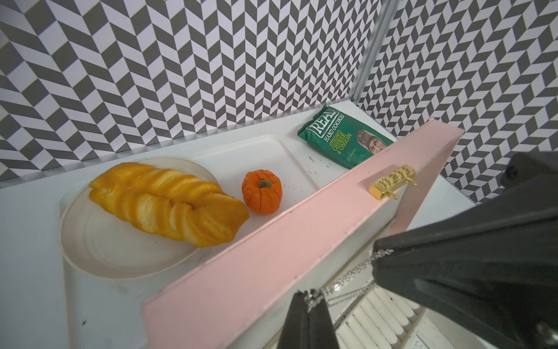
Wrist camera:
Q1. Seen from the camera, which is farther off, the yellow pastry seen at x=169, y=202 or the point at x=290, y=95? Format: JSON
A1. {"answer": "point at x=290, y=95"}

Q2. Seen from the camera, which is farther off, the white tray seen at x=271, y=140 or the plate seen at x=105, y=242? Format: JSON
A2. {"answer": "white tray"}

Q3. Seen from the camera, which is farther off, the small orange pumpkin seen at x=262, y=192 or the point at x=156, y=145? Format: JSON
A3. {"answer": "point at x=156, y=145"}

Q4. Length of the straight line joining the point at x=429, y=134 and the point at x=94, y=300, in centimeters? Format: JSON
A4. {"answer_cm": 40.3}

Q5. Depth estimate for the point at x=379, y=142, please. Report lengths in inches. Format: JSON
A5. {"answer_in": 20.7}

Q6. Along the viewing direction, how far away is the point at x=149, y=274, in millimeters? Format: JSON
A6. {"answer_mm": 260}

